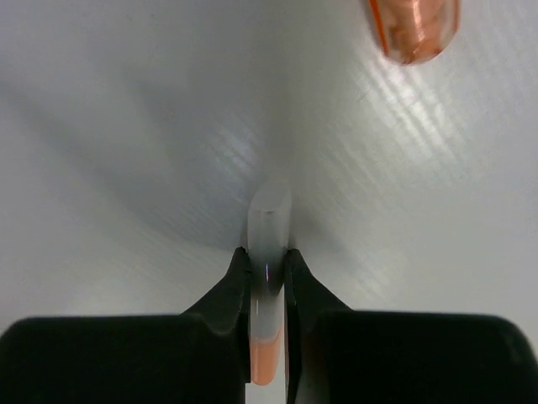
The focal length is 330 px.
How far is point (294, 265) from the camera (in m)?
0.118
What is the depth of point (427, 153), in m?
0.118
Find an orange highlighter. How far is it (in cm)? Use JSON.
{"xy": [415, 29], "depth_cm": 8.9}
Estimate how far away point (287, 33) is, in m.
0.100
